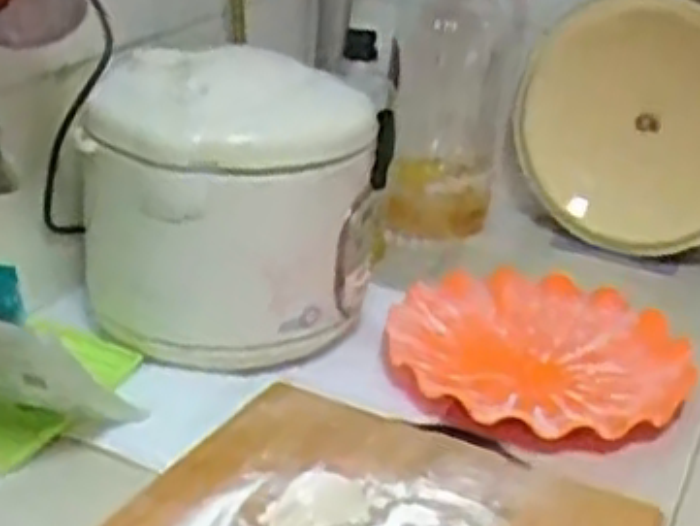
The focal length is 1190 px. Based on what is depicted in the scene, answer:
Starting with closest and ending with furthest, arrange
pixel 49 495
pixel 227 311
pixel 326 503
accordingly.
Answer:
pixel 326 503 < pixel 49 495 < pixel 227 311

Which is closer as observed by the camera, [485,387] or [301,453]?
[301,453]

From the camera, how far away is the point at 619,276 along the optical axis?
50.52 inches

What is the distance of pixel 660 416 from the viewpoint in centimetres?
91.5

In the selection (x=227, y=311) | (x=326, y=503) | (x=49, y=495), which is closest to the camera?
(x=326, y=503)

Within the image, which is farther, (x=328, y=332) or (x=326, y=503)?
(x=328, y=332)

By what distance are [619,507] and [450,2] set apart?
2.019ft

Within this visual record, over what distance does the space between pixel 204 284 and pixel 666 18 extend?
557 millimetres

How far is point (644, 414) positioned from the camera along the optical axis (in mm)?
921

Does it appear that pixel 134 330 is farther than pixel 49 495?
Yes

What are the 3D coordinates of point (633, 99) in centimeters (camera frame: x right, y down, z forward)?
(29.2, -16.8, 120.6)

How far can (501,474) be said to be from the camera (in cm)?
84.1

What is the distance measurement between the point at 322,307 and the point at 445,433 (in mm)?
157

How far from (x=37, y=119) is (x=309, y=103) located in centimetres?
23.5

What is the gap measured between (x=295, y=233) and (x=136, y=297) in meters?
0.13

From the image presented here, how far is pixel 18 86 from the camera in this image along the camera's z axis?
102.2 centimetres

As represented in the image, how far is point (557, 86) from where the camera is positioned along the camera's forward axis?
1229mm

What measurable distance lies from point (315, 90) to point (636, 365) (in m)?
0.36

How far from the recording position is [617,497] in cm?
81.0

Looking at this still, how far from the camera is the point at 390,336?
39.83 inches

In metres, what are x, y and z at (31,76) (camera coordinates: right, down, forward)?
(-0.264, -0.155, 1.015)

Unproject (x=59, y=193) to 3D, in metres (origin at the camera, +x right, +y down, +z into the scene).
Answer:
(-0.250, -0.060, 1.049)

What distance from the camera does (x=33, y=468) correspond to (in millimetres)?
851
